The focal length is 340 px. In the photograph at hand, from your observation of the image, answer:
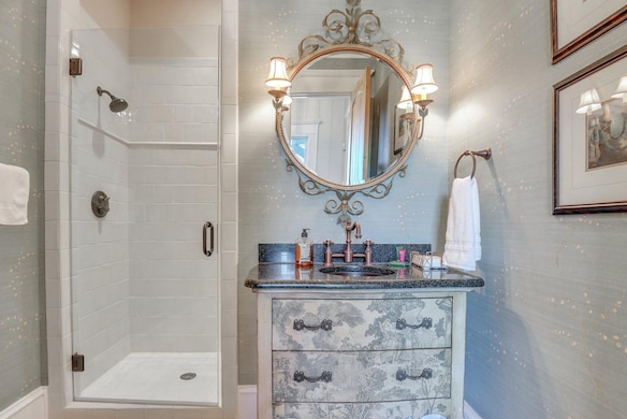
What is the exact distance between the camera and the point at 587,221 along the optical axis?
1029mm

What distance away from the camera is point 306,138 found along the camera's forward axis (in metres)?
1.88

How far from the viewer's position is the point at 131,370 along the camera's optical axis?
2.17m

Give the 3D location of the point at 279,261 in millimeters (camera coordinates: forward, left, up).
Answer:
(1872, 189, -291)

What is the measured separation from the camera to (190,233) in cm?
236

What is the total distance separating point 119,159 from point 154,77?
591mm

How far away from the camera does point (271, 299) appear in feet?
4.33

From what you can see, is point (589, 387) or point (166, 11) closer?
point (589, 387)

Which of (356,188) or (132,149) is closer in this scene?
(356,188)

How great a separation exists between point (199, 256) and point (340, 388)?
1.46 meters

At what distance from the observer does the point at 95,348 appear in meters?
2.02

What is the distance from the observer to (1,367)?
1528 millimetres

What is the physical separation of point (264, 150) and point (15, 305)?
4.73ft

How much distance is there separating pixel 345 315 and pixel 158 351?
1707mm

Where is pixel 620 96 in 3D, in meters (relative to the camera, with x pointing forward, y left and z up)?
(0.90, -0.81, 0.30)

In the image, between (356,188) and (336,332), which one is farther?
(356,188)

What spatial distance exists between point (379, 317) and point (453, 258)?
0.46m

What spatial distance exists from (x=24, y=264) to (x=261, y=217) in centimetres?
119

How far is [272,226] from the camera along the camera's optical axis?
1.89 metres

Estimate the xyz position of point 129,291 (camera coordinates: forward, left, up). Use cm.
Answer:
(233, 129, -58)

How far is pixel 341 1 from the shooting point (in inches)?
75.9

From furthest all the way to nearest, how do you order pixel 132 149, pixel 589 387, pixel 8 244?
pixel 132 149 > pixel 8 244 > pixel 589 387

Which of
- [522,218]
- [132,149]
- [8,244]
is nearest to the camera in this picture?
[522,218]
